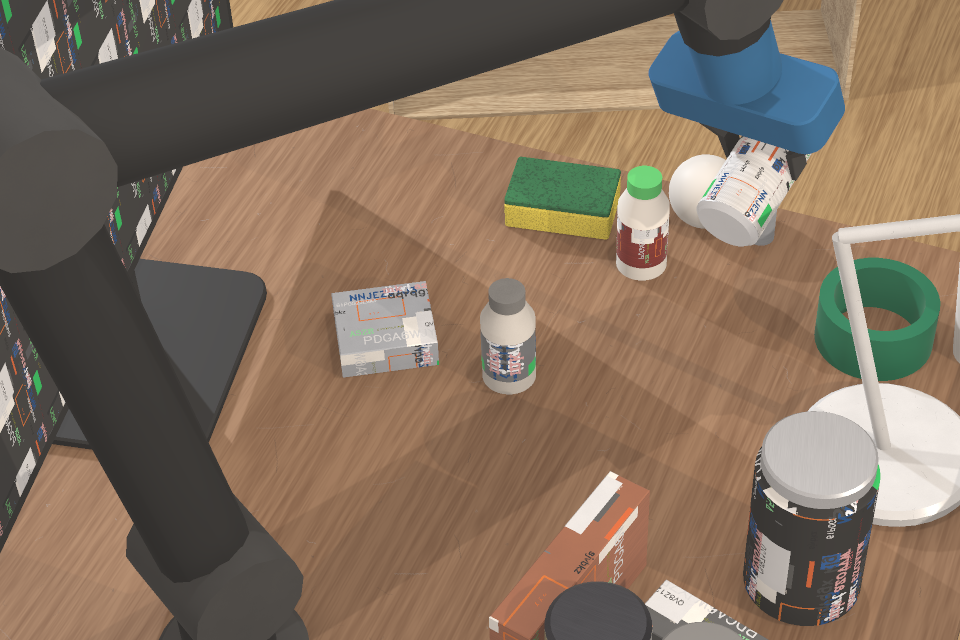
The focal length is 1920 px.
[request] does the box near [385, 329] exceed 4 feet in distance from the camera
Yes or no?
[reply] Yes
[request] The box near [385, 329] to the point at [230, 81], how far? Roughly is fine.
[reply] Estimated: 2 feet.
[request] In this picture, how far from the camera is the point at [575, 598]? Roughly is fine.
[reply] The camera is 4 feet from the point at [575, 598].
